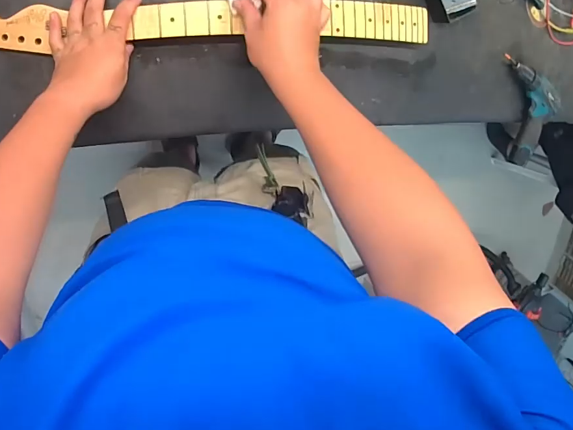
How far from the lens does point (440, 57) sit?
60.8 centimetres

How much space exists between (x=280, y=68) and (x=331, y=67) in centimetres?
17.0

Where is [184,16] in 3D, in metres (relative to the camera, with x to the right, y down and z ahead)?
(-0.122, -0.252, 0.448)

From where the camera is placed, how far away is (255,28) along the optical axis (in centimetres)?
44.0

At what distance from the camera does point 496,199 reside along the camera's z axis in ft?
6.257

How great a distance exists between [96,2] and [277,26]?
8.84 inches

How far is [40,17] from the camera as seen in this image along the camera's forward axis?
391mm

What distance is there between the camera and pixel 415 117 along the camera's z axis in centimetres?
65.1

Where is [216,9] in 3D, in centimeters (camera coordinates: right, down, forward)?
(-8.2, -26.3, 45.7)

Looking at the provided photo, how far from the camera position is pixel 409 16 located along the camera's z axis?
53.9 centimetres

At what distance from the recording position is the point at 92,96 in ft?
1.268

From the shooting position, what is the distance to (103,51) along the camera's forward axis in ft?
1.301

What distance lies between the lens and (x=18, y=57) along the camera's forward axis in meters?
0.411

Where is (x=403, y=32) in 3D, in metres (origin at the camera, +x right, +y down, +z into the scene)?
(0.188, -0.270, 0.543)
